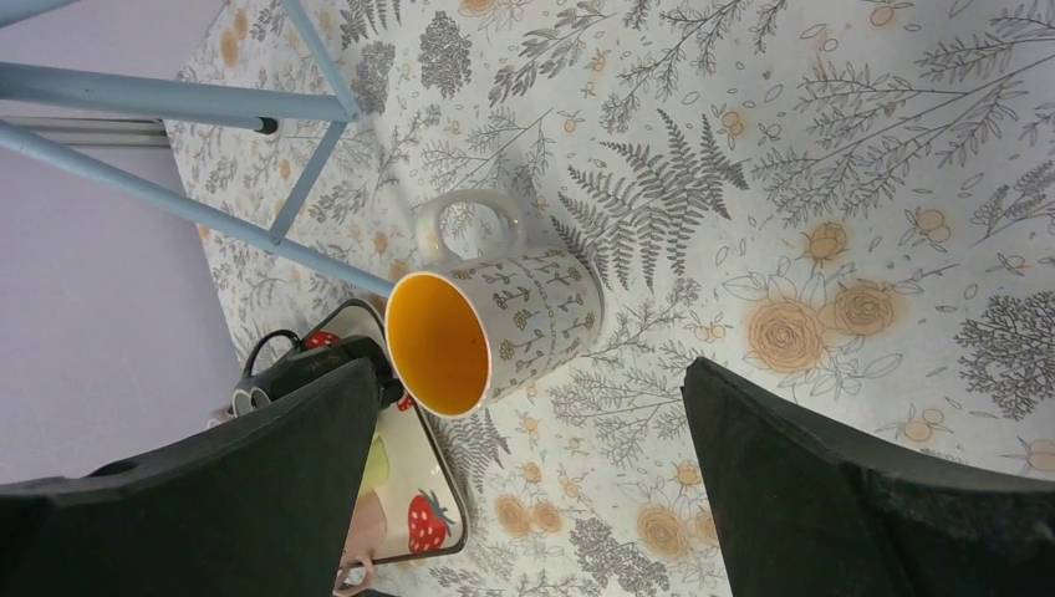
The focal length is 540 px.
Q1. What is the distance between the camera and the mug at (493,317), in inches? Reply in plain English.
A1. The mug at (493,317) sits about 11.2 inches away.

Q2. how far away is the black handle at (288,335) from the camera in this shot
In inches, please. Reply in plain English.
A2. About 23.6 inches.

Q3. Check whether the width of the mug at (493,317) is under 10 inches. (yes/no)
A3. Yes

